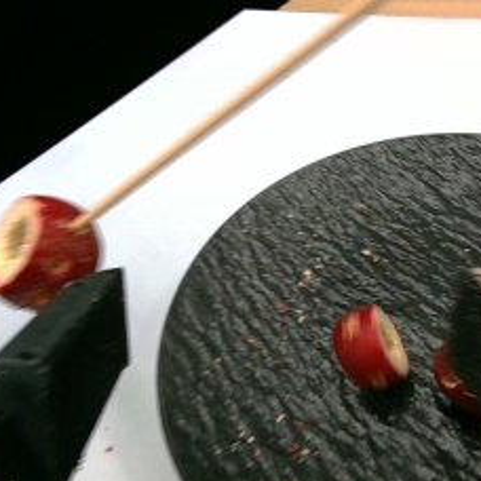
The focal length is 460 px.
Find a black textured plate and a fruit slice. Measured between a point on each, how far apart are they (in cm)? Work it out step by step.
Black textured plate: pixel (401, 212), depth ≈ 22.1 cm
Fruit slice: pixel (368, 347), depth ≈ 15.5 cm
Difference in the image plane ≈ 6.2 cm
Depth difference = 22.1 - 15.5 = 6.6 cm
Distance = √(difference in the image plane² + depth difference²) = √(6.2² + 6.6²) = 9.1 cm
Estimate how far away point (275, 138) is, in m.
0.33
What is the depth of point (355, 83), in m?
0.34
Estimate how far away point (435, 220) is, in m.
0.21
